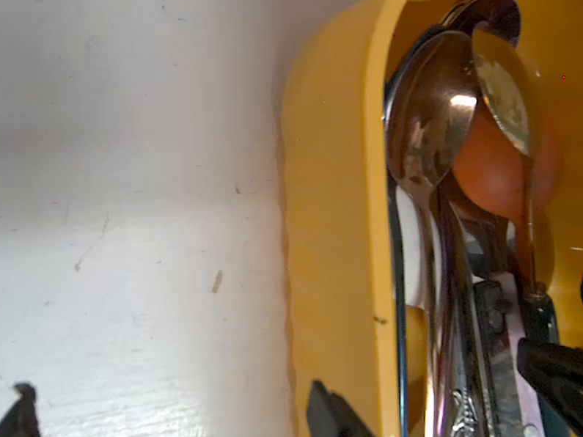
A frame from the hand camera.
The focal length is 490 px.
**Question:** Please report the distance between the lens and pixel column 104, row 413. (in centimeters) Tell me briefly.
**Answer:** Depth: 16.7 cm.

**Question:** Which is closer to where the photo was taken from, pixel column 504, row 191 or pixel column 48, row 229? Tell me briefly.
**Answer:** Pixel column 48, row 229, I think.

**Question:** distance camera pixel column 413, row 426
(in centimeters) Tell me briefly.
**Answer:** It's 22.2 cm away.

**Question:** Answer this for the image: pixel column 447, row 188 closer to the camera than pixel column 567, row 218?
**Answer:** yes

